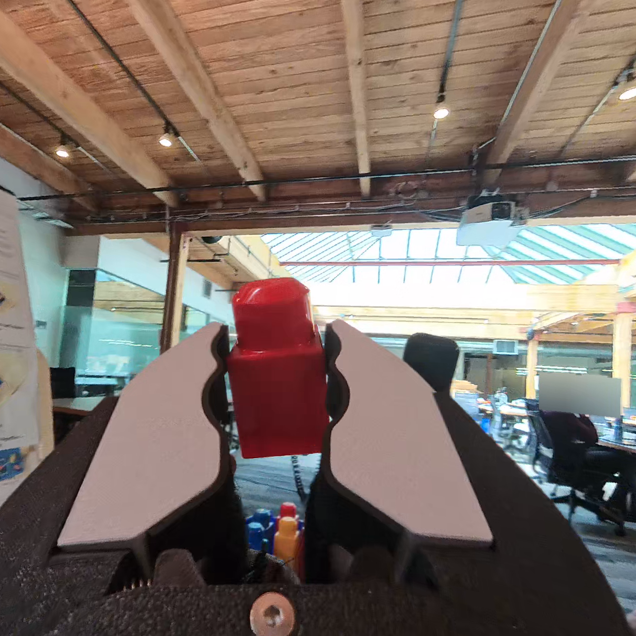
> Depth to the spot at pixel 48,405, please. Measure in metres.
~0.479 m
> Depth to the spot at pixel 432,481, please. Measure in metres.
~0.072 m
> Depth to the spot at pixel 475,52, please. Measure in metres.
~3.051 m
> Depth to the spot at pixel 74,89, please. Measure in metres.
~3.308 m
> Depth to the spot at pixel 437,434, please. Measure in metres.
~0.083 m
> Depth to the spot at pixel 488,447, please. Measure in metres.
~0.081 m
